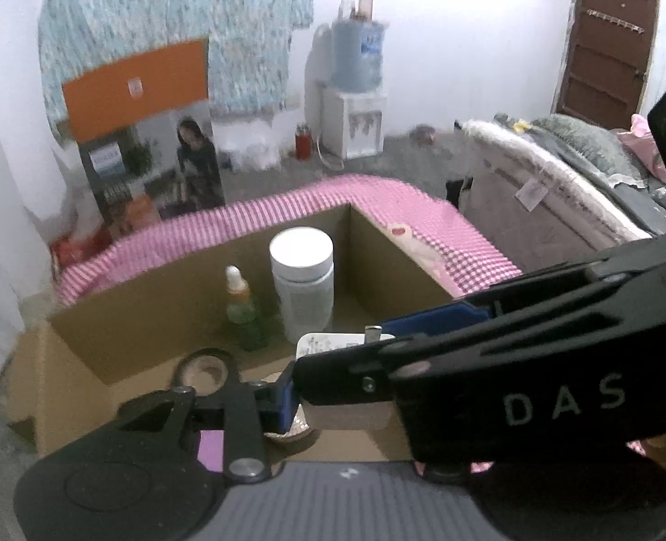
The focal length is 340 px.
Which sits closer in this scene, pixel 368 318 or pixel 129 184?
pixel 368 318

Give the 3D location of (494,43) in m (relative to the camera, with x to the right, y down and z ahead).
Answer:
(1.102, -1.628, 1.802)

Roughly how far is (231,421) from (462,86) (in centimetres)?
247.0

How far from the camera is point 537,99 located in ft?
7.47

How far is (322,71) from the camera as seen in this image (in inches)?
63.14

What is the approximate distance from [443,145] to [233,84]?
1312mm

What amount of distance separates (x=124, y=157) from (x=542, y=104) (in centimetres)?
309.1

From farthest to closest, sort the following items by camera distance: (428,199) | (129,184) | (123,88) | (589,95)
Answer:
(589,95)
(129,184)
(123,88)
(428,199)

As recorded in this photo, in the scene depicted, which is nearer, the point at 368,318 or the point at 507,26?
the point at 368,318

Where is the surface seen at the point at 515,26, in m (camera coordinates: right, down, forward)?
(1.304, -1.833, 1.742)

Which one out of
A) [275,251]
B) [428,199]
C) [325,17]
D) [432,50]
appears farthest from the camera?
[432,50]

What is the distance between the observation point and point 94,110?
72.5 cm

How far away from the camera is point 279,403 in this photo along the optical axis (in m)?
0.10

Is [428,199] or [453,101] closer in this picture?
[428,199]

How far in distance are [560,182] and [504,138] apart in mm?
170

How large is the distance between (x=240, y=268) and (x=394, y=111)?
195.5cm

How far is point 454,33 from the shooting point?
1.68 meters

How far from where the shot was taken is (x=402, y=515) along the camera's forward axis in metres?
0.04

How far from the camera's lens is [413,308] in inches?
11.24

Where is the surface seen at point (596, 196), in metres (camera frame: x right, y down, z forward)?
(0.486, -0.148, 0.480)

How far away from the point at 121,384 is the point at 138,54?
35.62 inches

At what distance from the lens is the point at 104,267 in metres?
0.39

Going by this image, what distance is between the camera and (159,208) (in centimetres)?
105.1
